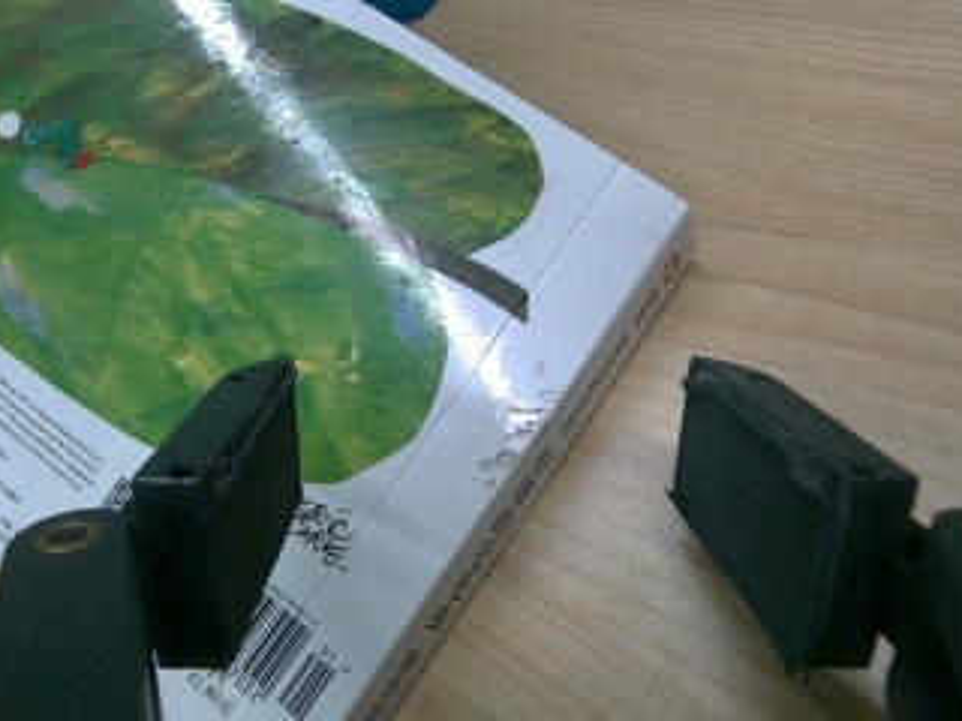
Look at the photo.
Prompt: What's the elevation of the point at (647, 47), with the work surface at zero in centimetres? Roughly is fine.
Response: 0 cm

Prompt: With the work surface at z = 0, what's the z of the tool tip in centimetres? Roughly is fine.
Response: 2 cm

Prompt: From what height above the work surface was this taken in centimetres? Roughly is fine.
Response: 12 cm

